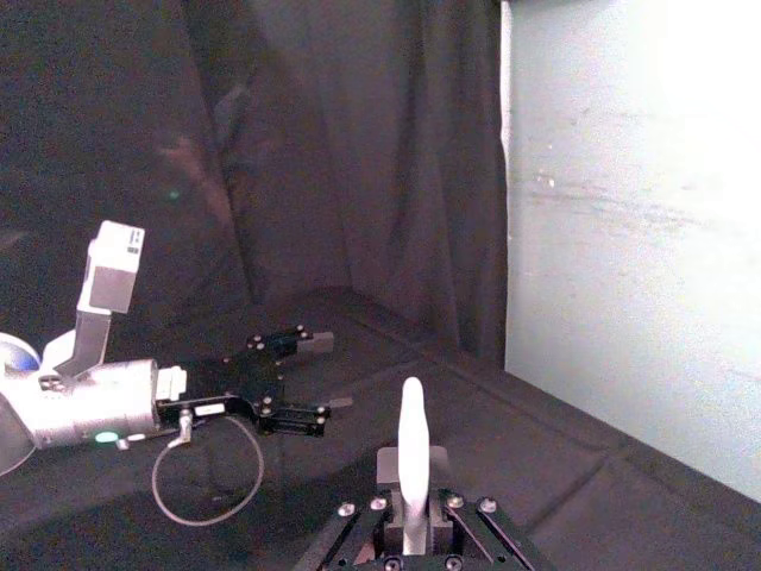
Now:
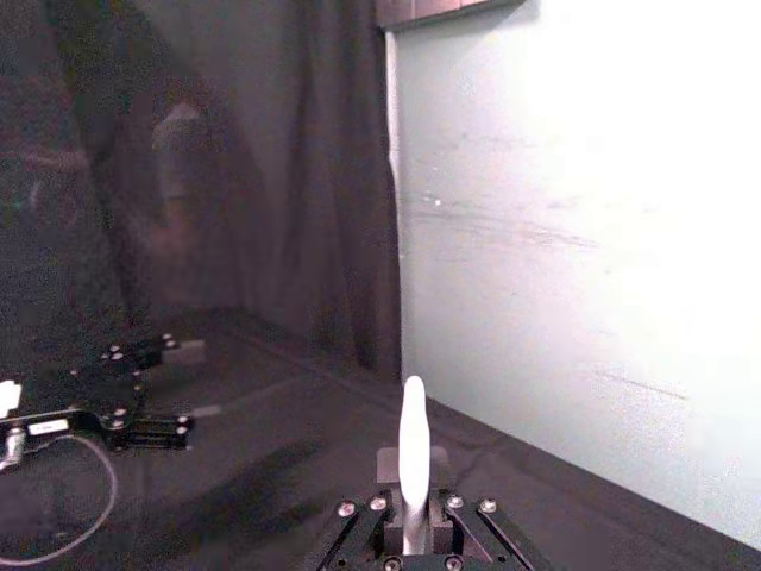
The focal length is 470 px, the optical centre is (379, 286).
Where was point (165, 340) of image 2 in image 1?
[300, 331]
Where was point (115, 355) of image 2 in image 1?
[259, 344]
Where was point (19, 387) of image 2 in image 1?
[185, 372]
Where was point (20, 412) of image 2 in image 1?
[188, 395]
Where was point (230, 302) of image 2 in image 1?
[340, 283]
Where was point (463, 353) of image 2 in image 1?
[573, 340]
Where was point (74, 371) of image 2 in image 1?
[226, 359]
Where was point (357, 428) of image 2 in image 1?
[472, 419]
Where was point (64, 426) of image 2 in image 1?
[222, 409]
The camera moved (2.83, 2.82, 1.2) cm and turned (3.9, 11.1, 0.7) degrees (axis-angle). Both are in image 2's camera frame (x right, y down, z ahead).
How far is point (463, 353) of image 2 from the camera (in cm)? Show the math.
Same point in image 1: (573, 340)
Lens distortion: small
Without the rotation = (573, 340) rotated by (-3.9, -11.1, -0.7) degrees = (475, 367)
Shift in y = 367 - 353 = 14 px
Pixels from centre = 367 - 286 = 81 px
Depth = (focal length * move down - pixels from centre * move ahead) / shift = (470 * 2.82 - 81 * 1.2) / 14 = (1325.4 - 97.2) / 14 = 1228.2 / 14 = 87.7 cm
